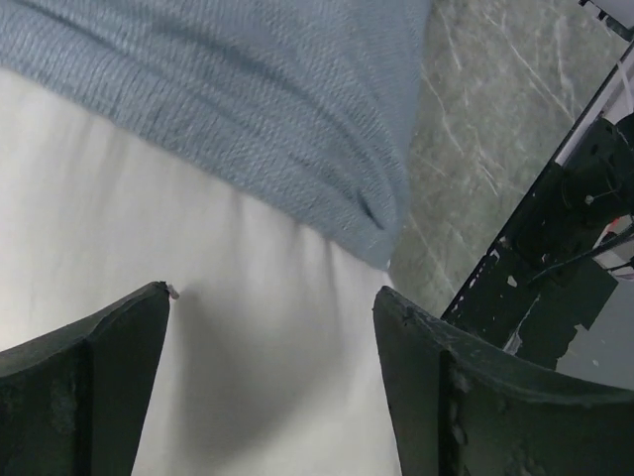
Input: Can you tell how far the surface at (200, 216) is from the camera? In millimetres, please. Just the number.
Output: 167
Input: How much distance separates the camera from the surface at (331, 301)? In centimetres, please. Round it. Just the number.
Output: 19
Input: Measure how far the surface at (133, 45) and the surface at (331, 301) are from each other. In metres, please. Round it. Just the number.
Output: 0.13
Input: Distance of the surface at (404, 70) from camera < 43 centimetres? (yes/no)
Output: yes
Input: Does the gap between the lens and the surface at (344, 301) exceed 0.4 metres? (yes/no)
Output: no
